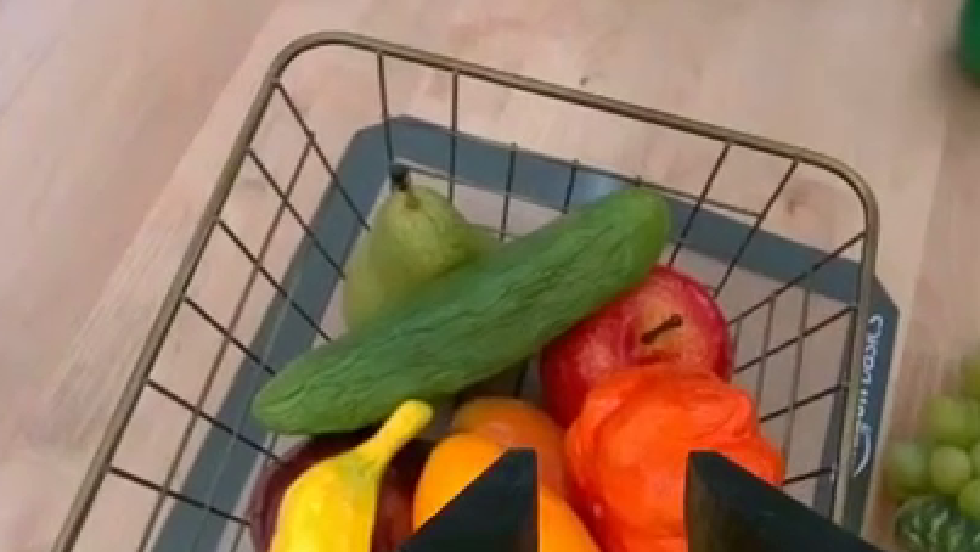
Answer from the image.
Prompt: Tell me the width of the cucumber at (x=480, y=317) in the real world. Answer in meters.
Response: around 0.040 meters

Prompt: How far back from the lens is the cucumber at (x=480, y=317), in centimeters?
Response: around 27.7 centimeters

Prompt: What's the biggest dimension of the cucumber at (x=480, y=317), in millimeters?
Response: around 160 millimeters

